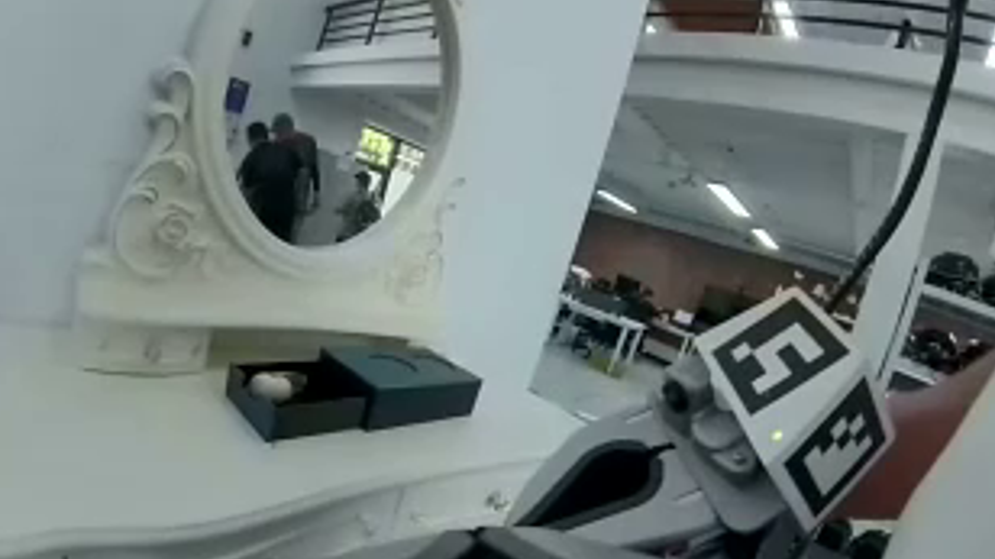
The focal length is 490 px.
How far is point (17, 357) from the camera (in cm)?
55.4
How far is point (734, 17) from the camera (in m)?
3.23
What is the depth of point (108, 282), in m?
0.68
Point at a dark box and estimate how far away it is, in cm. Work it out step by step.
Pixel: (327, 408)
Edges: (235, 405), (366, 392)
Size in pixels = √((366 - 235)² + (405 - 392)²) = 132 px
True size ≈ 20.7 cm
Depth = focal length × true size / size in pixels = 490 × 20.7 / 132 = 76.8 cm
